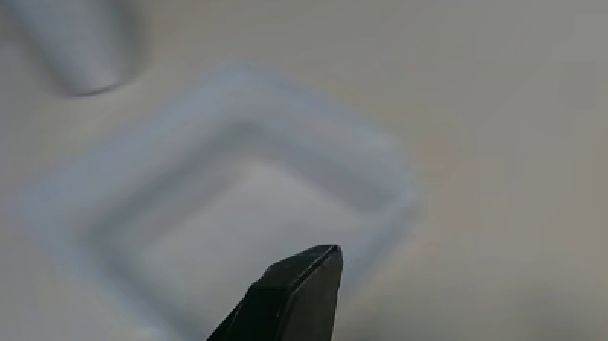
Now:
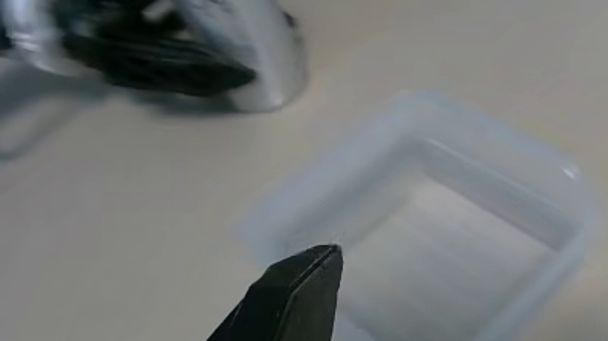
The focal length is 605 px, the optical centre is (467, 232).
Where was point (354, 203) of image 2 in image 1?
[178, 186]
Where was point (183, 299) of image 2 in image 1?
out of view
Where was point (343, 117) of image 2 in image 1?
[177, 100]
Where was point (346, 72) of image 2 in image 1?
[186, 54]
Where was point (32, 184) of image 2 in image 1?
out of view
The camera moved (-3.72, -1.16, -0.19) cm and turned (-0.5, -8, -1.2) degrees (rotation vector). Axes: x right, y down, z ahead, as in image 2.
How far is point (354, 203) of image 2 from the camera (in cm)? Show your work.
Same point in image 1: (178, 186)
Lens distortion: small
Without the rotation = (178, 186) rotated by (0.5, 8, 1.2) degrees = (277, 178)
Parallax in x = 277 - 354 = -77 px
Pixels from centre = 277 - 467 = -190 px
Depth = (focal length · move right - pixels from centre · move ahead) / parallax = (605 · (-3.72) - (-190) · (-0.19)) / (-77) = (-2250.6 - 36.1) / (-77) = -2286.7 / (-77) = 29.7 cm
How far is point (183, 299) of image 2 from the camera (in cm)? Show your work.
Same point in image 1: out of view, so can't triangulate
Depth ≈ 25.8 cm
